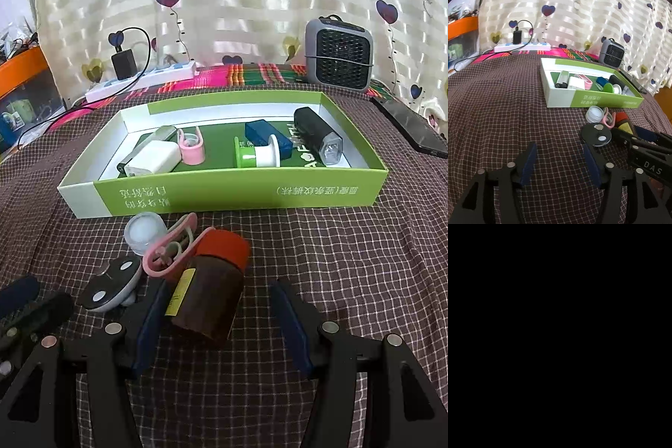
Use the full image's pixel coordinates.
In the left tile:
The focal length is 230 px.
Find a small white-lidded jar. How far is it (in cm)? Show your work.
Position in the image: (145, 233)
Opposite edges: (128, 245), (159, 215)
Apparent size = √((159 − 128)² + (245 − 215)²) = 43 px
Real size ≈ 2.7 cm
Distance from the camera = focal length × real size / apparent size = 230 × 2.7 / 43 = 14.4 cm
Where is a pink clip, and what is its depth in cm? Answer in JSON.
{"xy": [170, 247], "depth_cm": 13.2}
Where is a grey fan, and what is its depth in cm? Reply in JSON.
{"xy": [339, 50], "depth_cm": 24.3}
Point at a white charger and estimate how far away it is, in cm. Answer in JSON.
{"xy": [155, 159], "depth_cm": 17.2}
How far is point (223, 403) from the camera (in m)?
0.085
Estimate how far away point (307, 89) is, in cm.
30.5
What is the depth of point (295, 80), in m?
0.350
